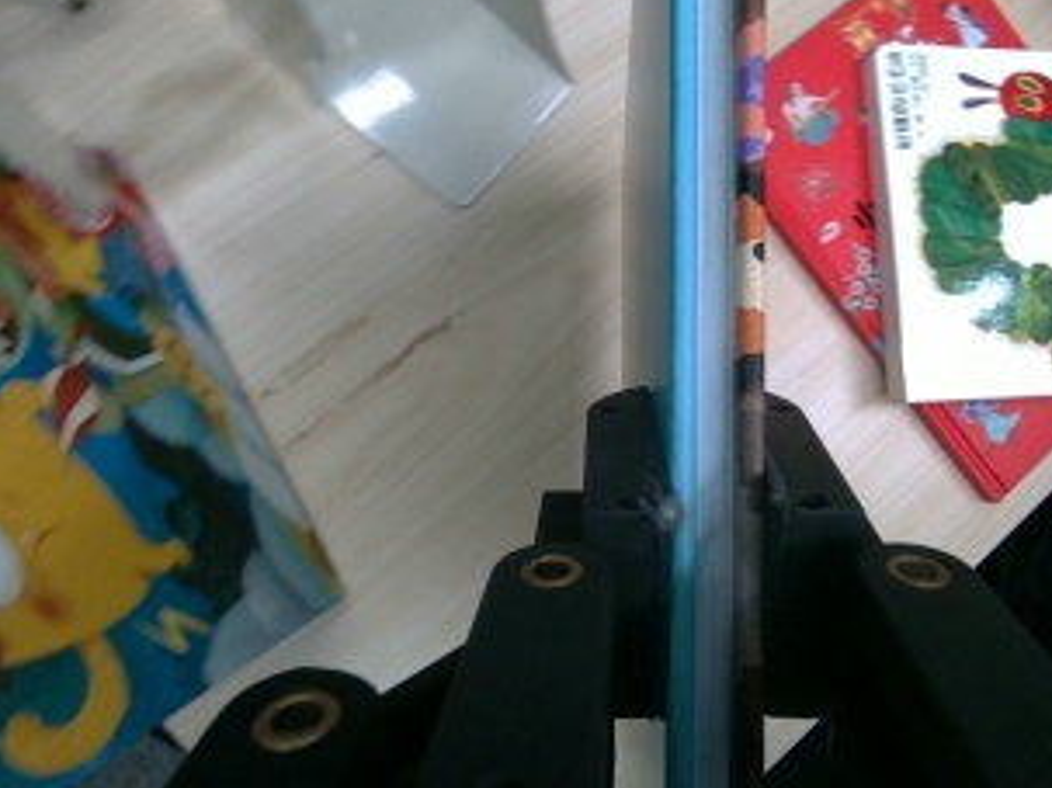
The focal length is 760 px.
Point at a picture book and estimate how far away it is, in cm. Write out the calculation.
Pixel: (987, 123)
Opposite edges: (984, 50), (1011, 396)
Size in the image = √((1011 - 984)² + (396 - 50)²) = 347 px
Physical size ≈ 17.7 cm
Distance = focal length · physical size / size in the image = 760 · 17.7 / 347 = 38.8 cm
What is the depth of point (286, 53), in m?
0.340
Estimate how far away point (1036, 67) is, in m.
0.386
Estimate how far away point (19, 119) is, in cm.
30.1
